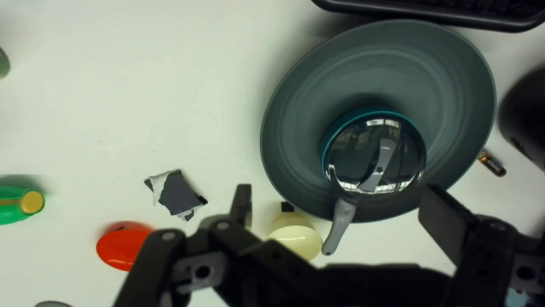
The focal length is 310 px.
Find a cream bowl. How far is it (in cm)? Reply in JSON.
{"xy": [298, 239], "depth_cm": 42.5}
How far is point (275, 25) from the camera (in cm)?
30.6
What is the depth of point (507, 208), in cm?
46.3
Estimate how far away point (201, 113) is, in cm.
35.3
